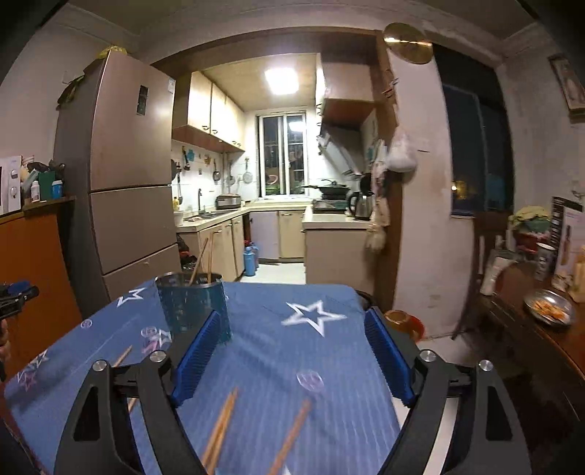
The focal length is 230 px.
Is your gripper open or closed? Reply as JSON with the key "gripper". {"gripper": "open"}
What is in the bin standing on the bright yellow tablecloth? The tablecloth is blue, not yellow, and the dark bin on it has some wooden sticks poking out.
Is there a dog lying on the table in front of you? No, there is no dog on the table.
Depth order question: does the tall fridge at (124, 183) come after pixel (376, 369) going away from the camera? Yes.
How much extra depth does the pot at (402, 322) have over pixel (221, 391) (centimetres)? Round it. Roughly 82 cm.
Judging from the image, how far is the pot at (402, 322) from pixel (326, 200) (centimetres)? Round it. 128 cm
